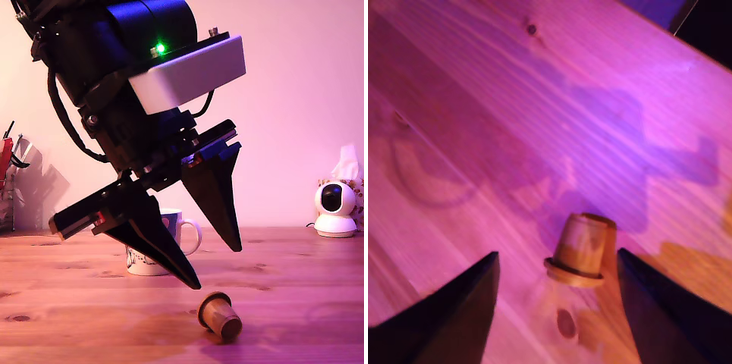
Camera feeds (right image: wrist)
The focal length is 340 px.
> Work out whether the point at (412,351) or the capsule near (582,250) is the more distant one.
The capsule near (582,250).
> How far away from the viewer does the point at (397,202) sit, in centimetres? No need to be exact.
25 centimetres.
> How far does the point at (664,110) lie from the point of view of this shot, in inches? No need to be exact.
6 inches.
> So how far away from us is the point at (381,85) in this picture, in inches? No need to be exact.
10 inches.
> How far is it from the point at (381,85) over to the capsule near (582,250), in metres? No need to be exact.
0.19 metres.
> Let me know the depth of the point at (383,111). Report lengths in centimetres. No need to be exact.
25 centimetres.
